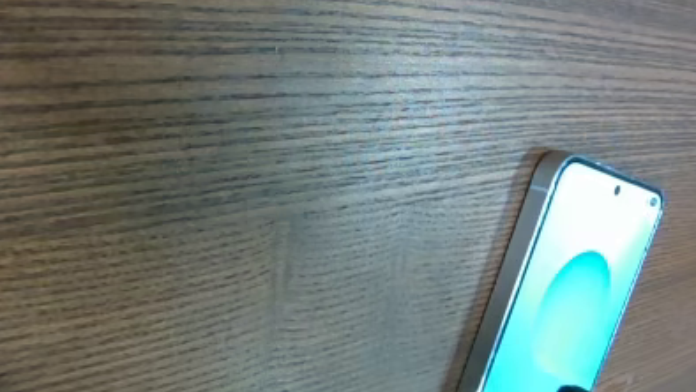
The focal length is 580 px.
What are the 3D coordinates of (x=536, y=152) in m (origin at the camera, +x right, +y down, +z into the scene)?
(0.054, -0.012, 0.174)

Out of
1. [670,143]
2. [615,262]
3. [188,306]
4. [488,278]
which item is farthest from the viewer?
[670,143]

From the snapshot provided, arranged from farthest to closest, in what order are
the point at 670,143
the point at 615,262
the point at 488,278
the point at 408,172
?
the point at 670,143
the point at 615,262
the point at 488,278
the point at 408,172

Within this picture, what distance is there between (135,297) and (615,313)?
0.17m

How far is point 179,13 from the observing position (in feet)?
0.32

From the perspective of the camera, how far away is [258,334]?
12.5 cm

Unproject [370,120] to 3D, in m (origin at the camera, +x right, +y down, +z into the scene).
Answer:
(0.004, -0.017, 0.130)

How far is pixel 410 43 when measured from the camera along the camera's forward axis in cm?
13.2

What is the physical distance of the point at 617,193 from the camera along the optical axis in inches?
7.57

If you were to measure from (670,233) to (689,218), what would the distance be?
0.02 m

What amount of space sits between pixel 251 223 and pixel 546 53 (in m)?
0.10

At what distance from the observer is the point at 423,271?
6.13 inches

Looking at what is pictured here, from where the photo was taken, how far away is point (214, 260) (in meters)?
0.11

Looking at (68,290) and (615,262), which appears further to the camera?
(615,262)

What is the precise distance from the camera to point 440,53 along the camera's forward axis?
0.14 metres

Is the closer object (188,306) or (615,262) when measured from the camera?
(188,306)

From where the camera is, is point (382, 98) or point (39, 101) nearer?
point (39, 101)

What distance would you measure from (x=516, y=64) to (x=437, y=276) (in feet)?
0.20

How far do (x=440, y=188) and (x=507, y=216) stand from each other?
3.3cm

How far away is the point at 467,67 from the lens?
0.15 meters

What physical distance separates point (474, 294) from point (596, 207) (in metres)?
0.05

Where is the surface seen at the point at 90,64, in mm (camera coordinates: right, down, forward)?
(-42, -21, 89)

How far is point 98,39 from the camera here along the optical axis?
0.09 meters
